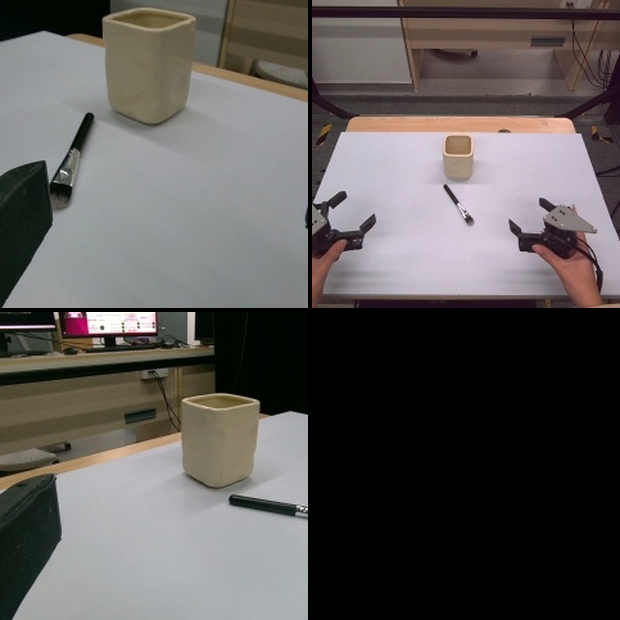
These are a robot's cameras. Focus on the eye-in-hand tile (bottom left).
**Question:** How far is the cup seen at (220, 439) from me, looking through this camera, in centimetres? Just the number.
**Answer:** 33.1

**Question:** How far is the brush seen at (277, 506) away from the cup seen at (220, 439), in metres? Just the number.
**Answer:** 0.100

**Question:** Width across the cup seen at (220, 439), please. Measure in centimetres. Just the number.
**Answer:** 9.6

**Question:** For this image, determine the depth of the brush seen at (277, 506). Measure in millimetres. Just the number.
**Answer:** 311

